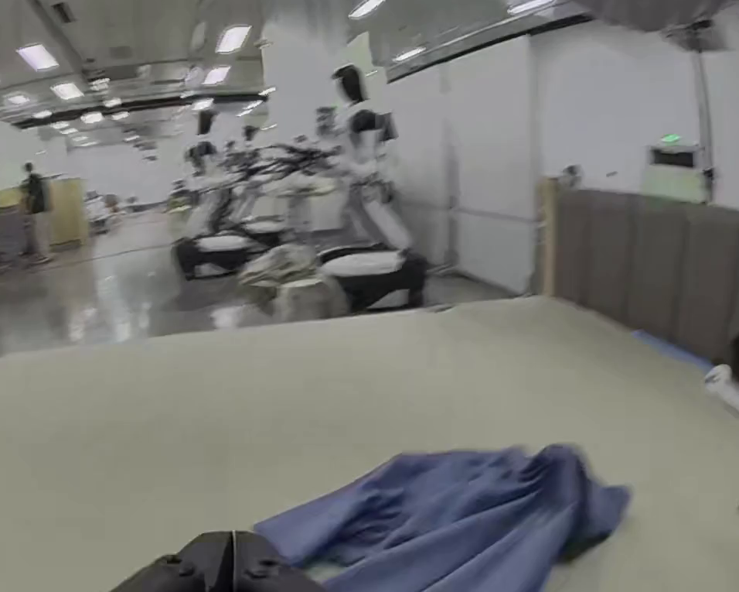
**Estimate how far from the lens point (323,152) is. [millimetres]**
Roughly 2457 millimetres.

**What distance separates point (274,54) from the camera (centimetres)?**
About 571.0 centimetres from the camera.

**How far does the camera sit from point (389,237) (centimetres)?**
Roughly 291.2 centimetres from the viewpoint.

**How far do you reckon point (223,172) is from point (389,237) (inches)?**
Approximately 69.7 inches.

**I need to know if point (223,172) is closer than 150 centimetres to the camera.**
no

